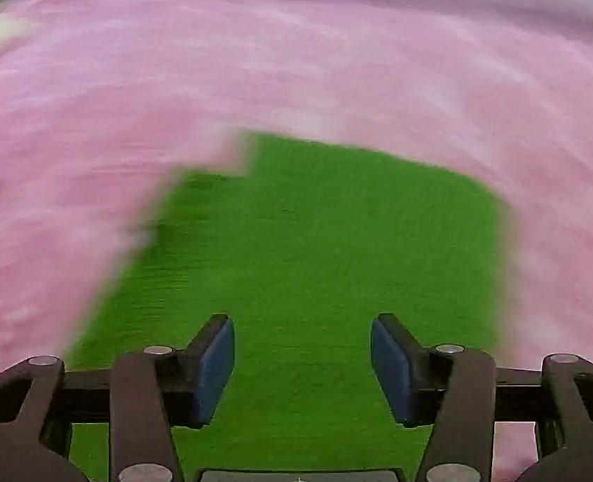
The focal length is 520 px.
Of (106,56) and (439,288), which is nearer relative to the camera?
(439,288)

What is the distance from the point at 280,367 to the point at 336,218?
0.103 metres

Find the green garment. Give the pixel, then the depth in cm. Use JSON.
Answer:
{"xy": [301, 249], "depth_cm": 30.0}

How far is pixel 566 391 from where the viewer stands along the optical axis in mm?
78

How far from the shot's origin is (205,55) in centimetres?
62.2

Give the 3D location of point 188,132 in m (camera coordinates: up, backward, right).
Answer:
(0.100, -0.477, -0.101)

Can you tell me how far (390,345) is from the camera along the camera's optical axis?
0.367 ft

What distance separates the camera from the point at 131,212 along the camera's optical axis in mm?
386

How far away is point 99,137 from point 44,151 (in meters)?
0.058

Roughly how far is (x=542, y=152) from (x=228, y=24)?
47.4 centimetres

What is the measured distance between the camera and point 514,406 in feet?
0.287

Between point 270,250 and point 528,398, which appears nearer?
point 528,398

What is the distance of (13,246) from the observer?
0.357 metres

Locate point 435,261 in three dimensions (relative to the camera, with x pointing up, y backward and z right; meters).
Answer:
(-0.012, -0.284, 0.077)

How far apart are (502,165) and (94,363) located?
0.350 metres

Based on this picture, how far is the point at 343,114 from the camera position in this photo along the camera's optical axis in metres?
0.499

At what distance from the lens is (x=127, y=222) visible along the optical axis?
376 millimetres

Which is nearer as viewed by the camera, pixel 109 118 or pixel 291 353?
pixel 291 353
